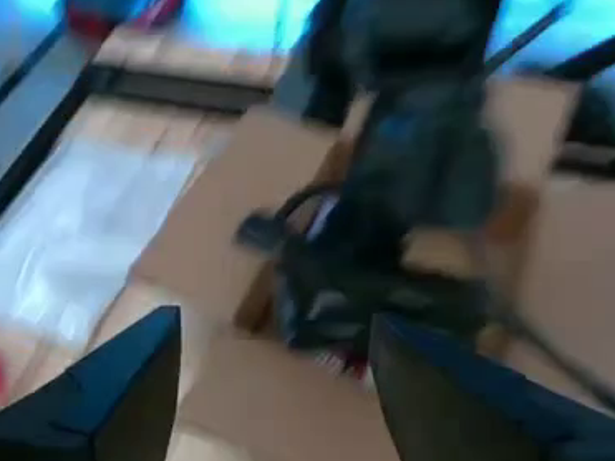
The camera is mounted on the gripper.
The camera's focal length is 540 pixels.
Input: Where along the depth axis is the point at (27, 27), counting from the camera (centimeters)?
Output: 240.7 centimeters
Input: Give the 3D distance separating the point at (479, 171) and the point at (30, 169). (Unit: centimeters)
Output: 61.8 centimeters
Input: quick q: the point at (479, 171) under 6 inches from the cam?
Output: no
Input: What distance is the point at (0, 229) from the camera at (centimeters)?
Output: 62.5 centimeters
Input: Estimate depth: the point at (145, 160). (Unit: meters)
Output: 0.723 meters
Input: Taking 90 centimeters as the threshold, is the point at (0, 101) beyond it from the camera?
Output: yes
